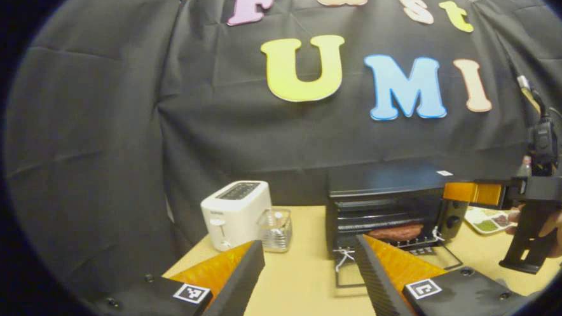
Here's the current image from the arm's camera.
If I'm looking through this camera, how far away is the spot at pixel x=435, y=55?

about 64.2 centimeters

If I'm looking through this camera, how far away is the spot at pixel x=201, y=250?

about 51.9 centimeters

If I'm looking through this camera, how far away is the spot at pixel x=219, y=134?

about 84.8 centimeters

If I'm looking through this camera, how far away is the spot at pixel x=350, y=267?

about 39.7 centimeters

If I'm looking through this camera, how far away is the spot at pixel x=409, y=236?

about 36.7 centimeters

